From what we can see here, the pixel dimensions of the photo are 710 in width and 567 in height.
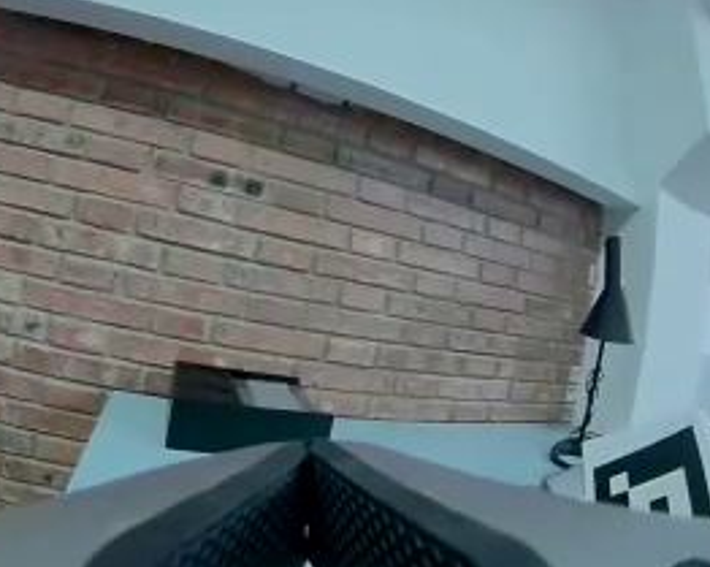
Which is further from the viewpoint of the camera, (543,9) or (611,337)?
(543,9)

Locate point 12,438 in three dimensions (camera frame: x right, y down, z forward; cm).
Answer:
(-62.6, 30.7, 59.4)

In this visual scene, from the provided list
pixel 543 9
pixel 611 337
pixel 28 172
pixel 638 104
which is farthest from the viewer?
pixel 638 104

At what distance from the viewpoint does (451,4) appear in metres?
0.76

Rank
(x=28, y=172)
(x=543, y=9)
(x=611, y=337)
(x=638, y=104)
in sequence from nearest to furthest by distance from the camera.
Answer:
(x=28, y=172), (x=611, y=337), (x=543, y=9), (x=638, y=104)

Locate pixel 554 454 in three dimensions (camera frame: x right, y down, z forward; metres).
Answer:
(0.433, 0.373, 0.831)

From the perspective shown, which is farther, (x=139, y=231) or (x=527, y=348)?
(x=527, y=348)

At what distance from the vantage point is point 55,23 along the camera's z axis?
0.56 metres

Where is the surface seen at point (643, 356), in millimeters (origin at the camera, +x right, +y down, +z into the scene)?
(771, 206, 991)

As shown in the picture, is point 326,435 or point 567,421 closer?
point 326,435

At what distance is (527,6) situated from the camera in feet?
2.81

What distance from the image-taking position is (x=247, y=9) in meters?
0.59

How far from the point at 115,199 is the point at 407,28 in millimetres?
656

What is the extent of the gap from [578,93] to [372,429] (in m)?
0.96

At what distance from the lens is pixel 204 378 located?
0.65 meters

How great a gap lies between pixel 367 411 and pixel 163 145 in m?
0.69

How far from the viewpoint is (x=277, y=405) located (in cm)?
62.5

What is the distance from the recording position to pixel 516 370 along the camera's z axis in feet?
3.45

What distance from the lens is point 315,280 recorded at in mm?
816

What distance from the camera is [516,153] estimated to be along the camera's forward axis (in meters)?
0.88

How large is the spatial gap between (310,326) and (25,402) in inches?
22.32

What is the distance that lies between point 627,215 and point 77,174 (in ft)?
4.53

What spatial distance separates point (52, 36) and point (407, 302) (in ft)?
3.01
